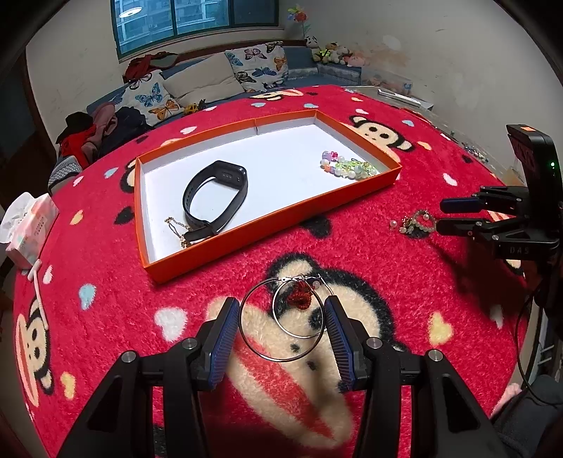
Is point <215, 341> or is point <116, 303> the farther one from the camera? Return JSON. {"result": "point <116, 303>"}
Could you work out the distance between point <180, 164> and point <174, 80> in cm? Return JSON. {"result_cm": 157}
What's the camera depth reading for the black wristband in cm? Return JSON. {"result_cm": 22}
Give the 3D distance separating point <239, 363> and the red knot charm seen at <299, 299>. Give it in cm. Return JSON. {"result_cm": 6}
